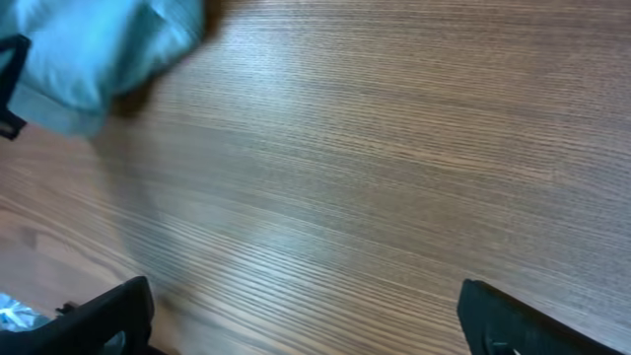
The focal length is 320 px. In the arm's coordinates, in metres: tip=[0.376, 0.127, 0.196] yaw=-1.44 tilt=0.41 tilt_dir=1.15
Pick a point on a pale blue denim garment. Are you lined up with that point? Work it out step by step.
Pale blue denim garment: at (105, 40)
Spot straight below the gripper: (395, 168)
Gap right in the picture ≈ -0.286 m
Gap up in the picture ≈ 0.118 m
Picture right, in the arm's axes = (cos(yaw), sin(yaw)) = (cos(-1.44), sin(-1.44)) = (0.130, -0.991)
Picture up, in the arm's axes = (-sin(yaw), cos(yaw)) = (0.991, 0.130)
Move = gap right × picture right + gap up × picture up = -0.286 × (0.130, -0.991) + 0.118 × (0.991, 0.130) = (0.080, 0.299) m
New position = tip + move = (0.376, 0.127) + (0.080, 0.299) = (0.456, 0.426) m
Distance to move = √(0.080² + 0.299²) = 0.310 m
Lined up (within 0.02 m)? 0.310 ≥ 0.02, so no
